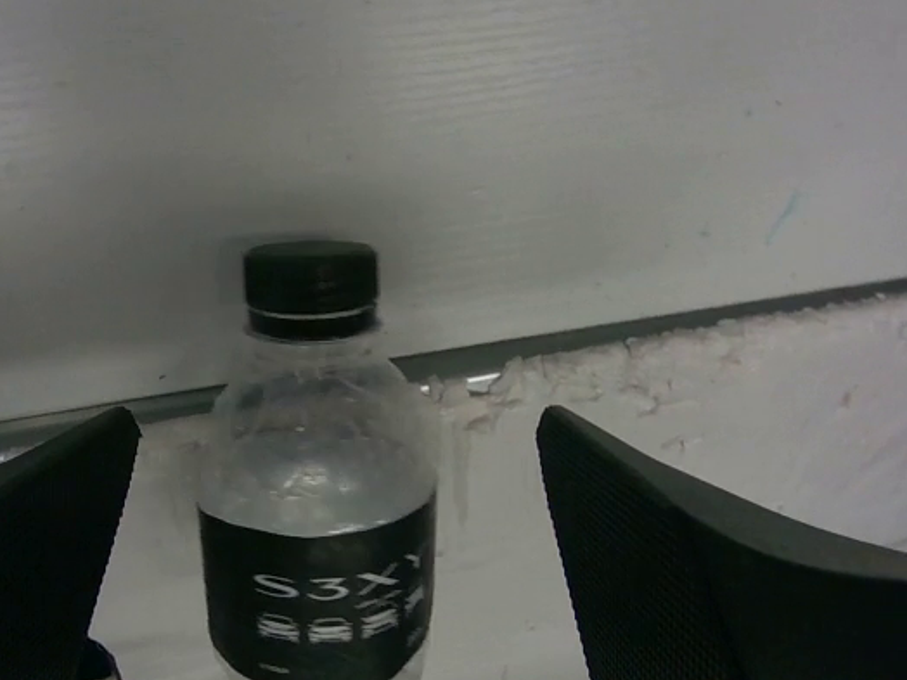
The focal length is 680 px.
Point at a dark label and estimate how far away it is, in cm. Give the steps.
Location: (324, 615)
Endpoints: (208, 606), (431, 593)
Size in pixels = sqrt((431 - 208)^2 + (606 - 593)^2) = 223 px
Physical size: about 5.6 cm
Depth = focal length * physical size / size in pixels = 680 * 5.6 / 223 = 17.1 cm
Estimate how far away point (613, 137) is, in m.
0.184
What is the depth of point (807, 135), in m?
0.197
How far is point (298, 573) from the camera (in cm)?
15.2
